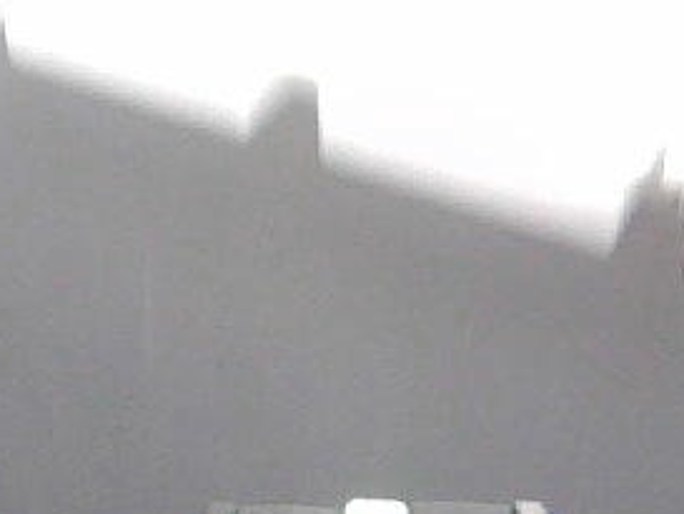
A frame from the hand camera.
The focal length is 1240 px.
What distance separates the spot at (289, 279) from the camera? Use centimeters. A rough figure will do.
approximately 46 centimeters
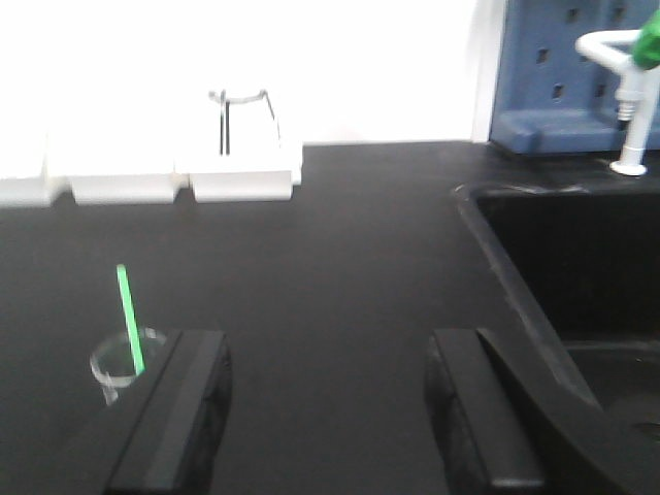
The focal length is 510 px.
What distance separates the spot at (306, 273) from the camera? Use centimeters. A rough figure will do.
approximately 53 centimeters
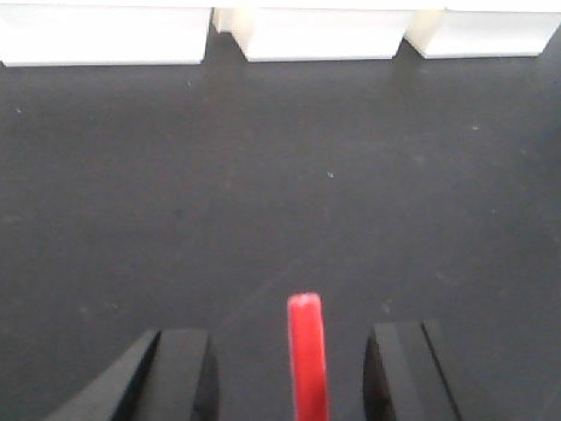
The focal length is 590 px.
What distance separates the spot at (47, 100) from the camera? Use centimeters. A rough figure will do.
approximately 36 centimeters
